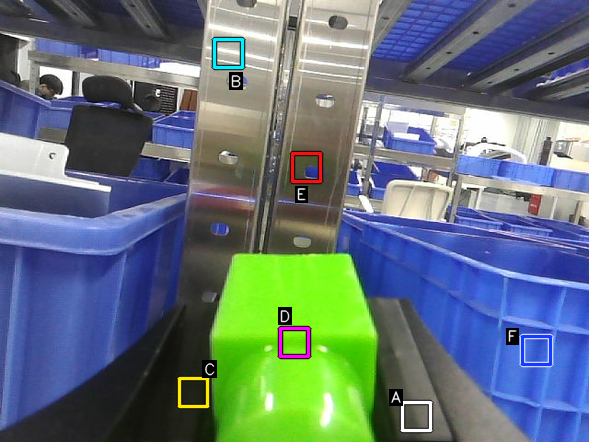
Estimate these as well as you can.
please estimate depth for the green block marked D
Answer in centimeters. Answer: 8.3 cm
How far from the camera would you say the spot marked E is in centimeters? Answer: 29.6 cm
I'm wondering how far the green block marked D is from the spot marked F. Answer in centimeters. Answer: 24.4 cm
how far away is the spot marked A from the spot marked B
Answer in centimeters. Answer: 24.4 cm
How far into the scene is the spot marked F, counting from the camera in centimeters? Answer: 26.8 cm
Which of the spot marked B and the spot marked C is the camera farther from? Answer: The spot marked B
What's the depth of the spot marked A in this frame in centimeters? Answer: 7.3 cm
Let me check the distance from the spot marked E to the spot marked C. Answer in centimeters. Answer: 22.1 cm
